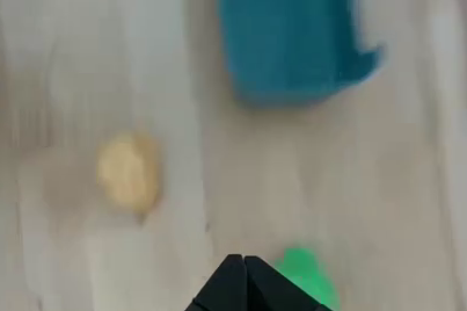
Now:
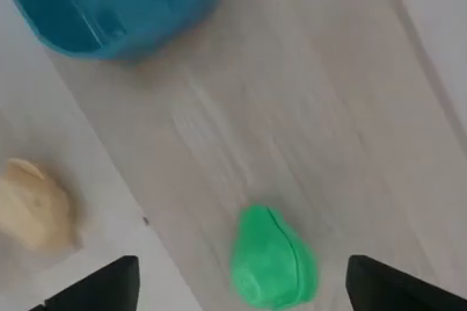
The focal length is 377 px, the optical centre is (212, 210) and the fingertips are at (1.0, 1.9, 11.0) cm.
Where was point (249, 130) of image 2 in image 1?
[313, 193]
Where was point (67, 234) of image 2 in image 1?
[139, 210]
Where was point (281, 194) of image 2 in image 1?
[318, 247]
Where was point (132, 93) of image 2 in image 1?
[240, 128]
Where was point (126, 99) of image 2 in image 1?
[234, 130]
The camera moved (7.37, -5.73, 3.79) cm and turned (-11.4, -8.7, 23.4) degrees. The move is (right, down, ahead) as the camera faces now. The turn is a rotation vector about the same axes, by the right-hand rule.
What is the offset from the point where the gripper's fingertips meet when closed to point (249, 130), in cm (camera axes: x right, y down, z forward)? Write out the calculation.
In image 1: (313, 193)
Lens distortion: small
Corrected for the turn = (313, 193) rotated by (11.4, 8.7, -23.4) degrees = (349, 60)
Disparity in x = 349 − 249 = 100 px
Pixels from centre = 349 − 212 = 137 px
Depth = (focal length × move right − pixels from centre × move ahead) ÷ disparity = (377 × 7.37 − 137 × 3.79) ÷ 100 = (2778.49 − 519.23) ÷ 100 = 2259.26 ÷ 100 = 22.6 cm
Right of the camera = (x − centre x) × depth ÷ focal length = (249 − 212) × 22.6 ÷ 377 = 2.2 cm
Down from the camera = (y − centre y) × depth ÷ focal length = (130 − 210) × 22.6 ÷ 377 = -4.8 cm
Offset = (right, down, depth) − fingertips = (2.2, -4.8, 22.6) − (1.0, 1.9, 11.0) = (1.2, -6.7, 11.6) cm
Between the fingers? no
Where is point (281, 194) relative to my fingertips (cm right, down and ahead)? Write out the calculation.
In image 1: (318, 247)
Lens distortion: small
Corrected for the turn = (318, 247) rotated by (11.4, 8.7, -23.4) degrees = (374, 113)
Disparity in x = 374 − 281 = 93 px
Pixels from centre = 374 − 212 = 162 px
Depth = (focal length × move right − pixels from centre × move ahead) ÷ disparity = (377 × 7.37 − 162 × 3.79) ÷ 93 = (2778.49 − 613.98) ÷ 93 = 2164.51 ÷ 93 = 23.3 cm
Right of the camera = (x − centre x) × depth ÷ focal length = (281 − 212) × 23.3 ÷ 377 = 4.3 cm
Down from the camera = (y − centre y) × depth ÷ focal length = (194 − 210) × 23.3 ÷ 377 = -1.0 cm
Offset = (right, down, depth) − fingertips = (4.3, -1.0, 23.3) − (1.0, 1.9, 11.0) = (3.3, -2.9, 12.3) cm
Between the fingers? no
